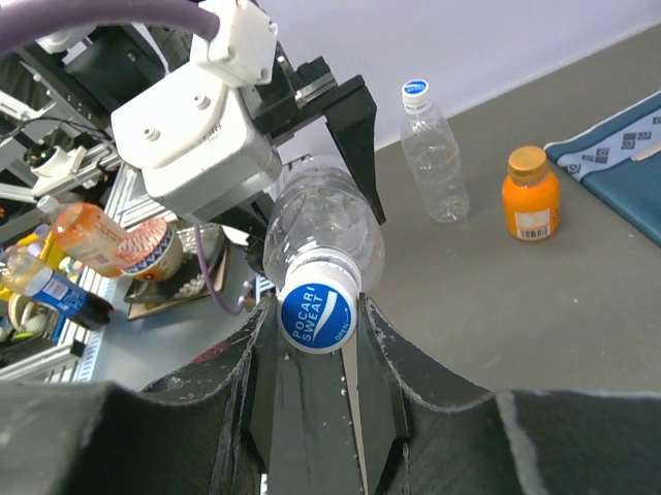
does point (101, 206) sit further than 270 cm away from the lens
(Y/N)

N

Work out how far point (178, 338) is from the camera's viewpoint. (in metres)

Roughly 0.675 m.

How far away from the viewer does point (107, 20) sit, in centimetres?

Looks like 8.8 cm.

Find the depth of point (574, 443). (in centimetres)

Somewhere near 3.1 cm.

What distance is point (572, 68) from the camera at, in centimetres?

Close to 66.8 cm.

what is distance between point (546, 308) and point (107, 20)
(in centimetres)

Approximately 49.2 cm.

